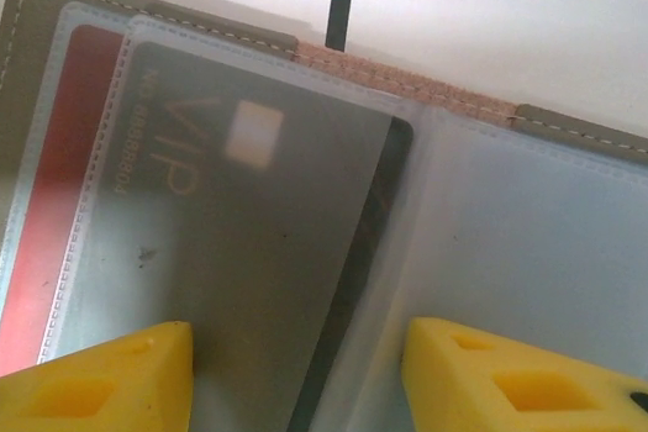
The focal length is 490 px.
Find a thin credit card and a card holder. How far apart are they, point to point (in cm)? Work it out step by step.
Thin credit card: pixel (233, 177), depth ≈ 8.9 cm
Card holder: pixel (398, 195), depth ≈ 8.8 cm
Gap across the image ≈ 3.0 cm
Depth gap = 8.9 − 8.8 = 0.1 cm
Distance = √(gap across the image² + depth gap²) = √(3.0² + 0.1²) = 3.0 cm
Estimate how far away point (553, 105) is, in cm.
9.1
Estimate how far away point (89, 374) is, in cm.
7.1
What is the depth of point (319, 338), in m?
0.090
